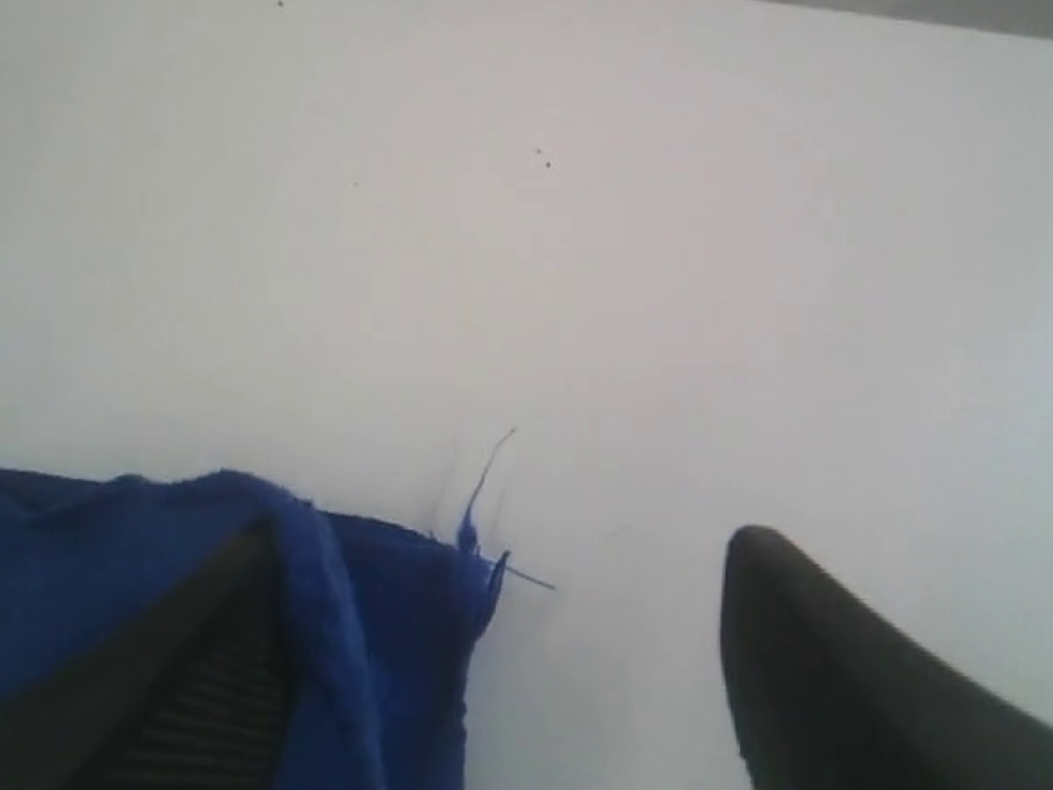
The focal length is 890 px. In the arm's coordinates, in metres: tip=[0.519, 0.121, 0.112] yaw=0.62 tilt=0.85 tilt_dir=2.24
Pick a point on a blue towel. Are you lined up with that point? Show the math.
Blue towel: at (51, 561)
Spot straight below the gripper: (522, 696)
Gap right in the image ≈ -0.113 m
Gap up in the image ≈ 0.029 m
Image right, in the arm's axes = (cos(yaw), sin(yaw)) = (cos(0.62), sin(0.62)) = (0.814, 0.581)
Image up, in the arm's axes = (-sin(yaw), cos(yaw)) = (-0.581, 0.814)
Move = gap right · image right + gap up · image up = -0.113 · (0.814, 0.581) + 0.029 · (-0.581, 0.814) = (-0.109, -0.042) m
Target = tip + move = (0.519, 0.121) + (-0.109, -0.042) = (0.410, 0.079) m
Length of the move = √((-0.109)² + (-0.042)²) = 0.117 m
Lined up (within 0.02 m)? 0.117 ≥ 0.02, so no
